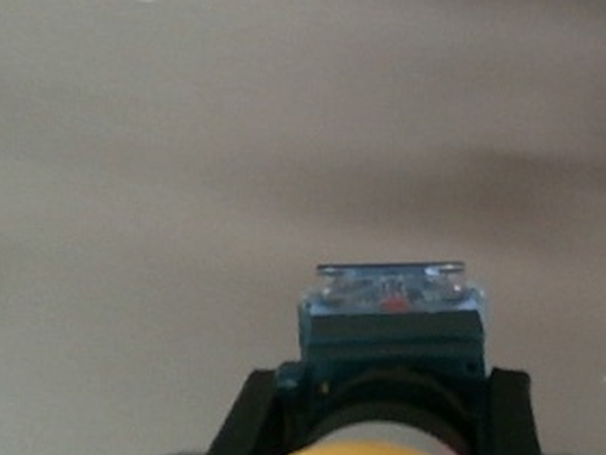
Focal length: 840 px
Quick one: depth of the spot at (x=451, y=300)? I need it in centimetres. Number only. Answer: 16.6
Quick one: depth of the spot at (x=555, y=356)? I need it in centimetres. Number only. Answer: 33.8
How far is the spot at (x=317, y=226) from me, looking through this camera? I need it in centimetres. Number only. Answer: 34.1
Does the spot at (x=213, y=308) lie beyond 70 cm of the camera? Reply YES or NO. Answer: NO
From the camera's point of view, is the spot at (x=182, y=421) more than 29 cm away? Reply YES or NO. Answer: YES
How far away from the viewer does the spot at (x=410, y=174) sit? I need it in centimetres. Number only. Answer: 32.1
